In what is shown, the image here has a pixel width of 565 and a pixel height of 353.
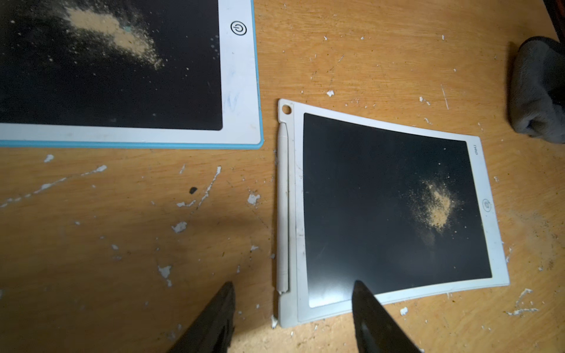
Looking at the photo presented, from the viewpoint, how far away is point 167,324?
0.116 m

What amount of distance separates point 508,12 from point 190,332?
0.576 metres

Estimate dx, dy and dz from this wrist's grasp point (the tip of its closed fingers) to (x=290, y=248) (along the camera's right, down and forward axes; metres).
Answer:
(0.001, -0.002, 0.049)

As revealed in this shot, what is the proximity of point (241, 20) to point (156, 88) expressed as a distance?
3.46 inches

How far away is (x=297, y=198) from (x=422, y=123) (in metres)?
0.167

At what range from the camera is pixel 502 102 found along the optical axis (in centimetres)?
27.5

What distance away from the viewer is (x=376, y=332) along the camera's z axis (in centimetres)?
7.3

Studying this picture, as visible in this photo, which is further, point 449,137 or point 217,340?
point 449,137

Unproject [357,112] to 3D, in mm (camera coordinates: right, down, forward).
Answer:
(66, -59, 190)

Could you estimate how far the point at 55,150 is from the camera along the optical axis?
11.4 centimetres

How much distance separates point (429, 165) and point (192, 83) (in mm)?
230

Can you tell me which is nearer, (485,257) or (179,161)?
(179,161)

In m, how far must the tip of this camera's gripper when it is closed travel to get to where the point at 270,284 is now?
0.048

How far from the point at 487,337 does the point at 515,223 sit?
13.1 centimetres

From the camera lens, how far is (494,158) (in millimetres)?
246

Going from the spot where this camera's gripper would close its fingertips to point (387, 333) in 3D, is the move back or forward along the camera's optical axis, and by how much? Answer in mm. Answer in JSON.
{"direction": "back", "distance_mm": 25}

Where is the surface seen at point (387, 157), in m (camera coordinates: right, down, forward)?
(0.095, -0.019, 0.190)

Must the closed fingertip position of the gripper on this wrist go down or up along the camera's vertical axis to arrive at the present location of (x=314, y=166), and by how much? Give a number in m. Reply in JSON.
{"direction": "up", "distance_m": 0.060}

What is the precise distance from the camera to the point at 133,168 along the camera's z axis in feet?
0.409

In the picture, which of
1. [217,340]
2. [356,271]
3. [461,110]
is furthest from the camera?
[461,110]

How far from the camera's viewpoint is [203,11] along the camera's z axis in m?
0.156

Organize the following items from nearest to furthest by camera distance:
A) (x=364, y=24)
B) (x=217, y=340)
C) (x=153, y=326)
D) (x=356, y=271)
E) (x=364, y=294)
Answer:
1. (x=217, y=340)
2. (x=364, y=294)
3. (x=153, y=326)
4. (x=356, y=271)
5. (x=364, y=24)

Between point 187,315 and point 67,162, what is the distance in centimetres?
11.0

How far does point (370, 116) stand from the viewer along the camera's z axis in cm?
19.4

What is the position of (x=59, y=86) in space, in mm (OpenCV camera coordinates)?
(-137, -52, 118)

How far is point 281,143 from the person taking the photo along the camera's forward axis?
0.157 m

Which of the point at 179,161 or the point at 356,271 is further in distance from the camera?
the point at 356,271
